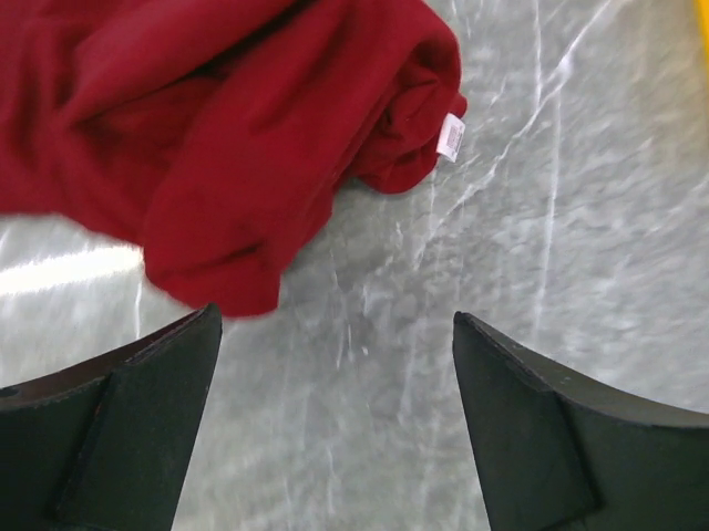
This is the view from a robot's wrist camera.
**Question:** Can you measure pixel (430, 486) to pixel (431, 96)? I need it in cm. Digits only.
**Answer:** 26.8

**Question:** Roughly how far is pixel (459, 456) from pixel (53, 198) in the actual scene? I need it in cm. Digits only.
**Answer:** 31.4

**Question:** Compare the depth of pixel (599, 356) and pixel (226, 96). Which is farther?
**Answer:** pixel (599, 356)

**Question:** From the viewpoint of this shot, is pixel (53, 198) under 47 cm away?
**Answer:** yes

**Question:** need distance pixel (226, 96) to pixel (296, 129)
I need it in cm. Digits only.
**Answer:** 3.5

